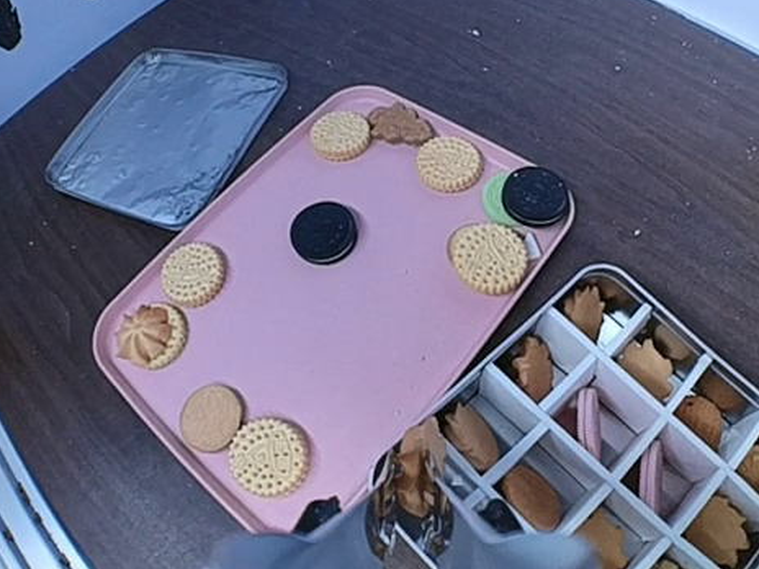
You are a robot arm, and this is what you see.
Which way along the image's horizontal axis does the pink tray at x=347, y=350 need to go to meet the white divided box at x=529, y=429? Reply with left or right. right
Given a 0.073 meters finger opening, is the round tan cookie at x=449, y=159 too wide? no
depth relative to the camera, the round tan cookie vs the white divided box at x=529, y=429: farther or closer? farther
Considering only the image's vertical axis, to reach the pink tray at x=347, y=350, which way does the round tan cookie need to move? down
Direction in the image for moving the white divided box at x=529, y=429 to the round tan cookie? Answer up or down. up
